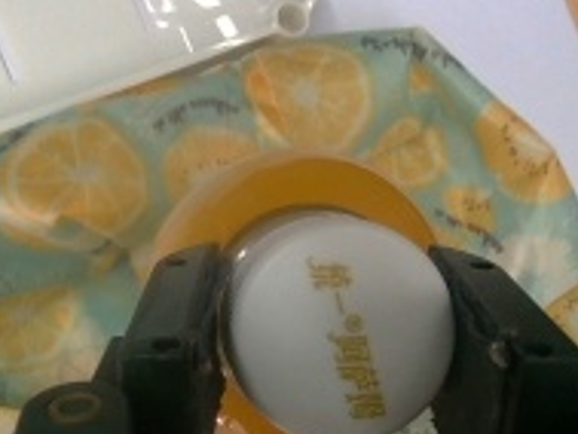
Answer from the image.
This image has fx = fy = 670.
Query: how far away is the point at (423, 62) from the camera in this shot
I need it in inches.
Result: About 10.6 inches from the camera.
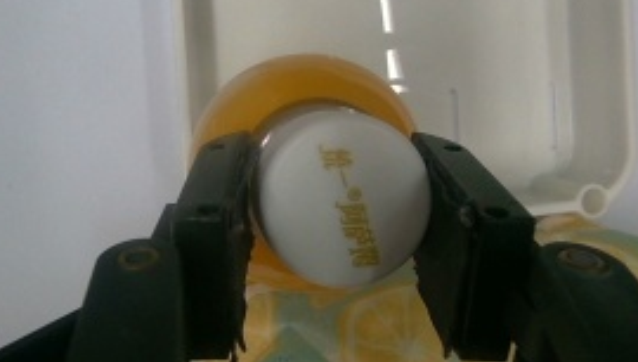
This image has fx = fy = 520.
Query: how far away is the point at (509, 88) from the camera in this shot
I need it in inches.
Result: About 10.7 inches from the camera.
